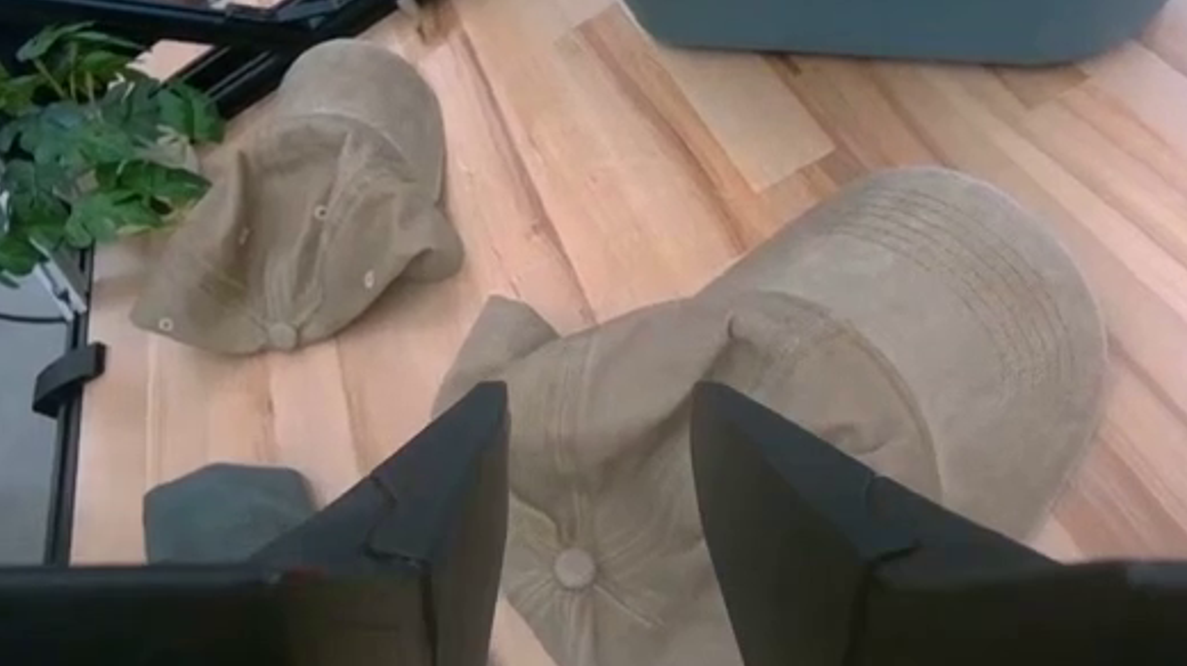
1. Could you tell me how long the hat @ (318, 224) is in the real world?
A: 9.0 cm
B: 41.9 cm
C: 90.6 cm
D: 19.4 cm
D
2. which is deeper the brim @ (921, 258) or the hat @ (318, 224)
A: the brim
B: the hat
B
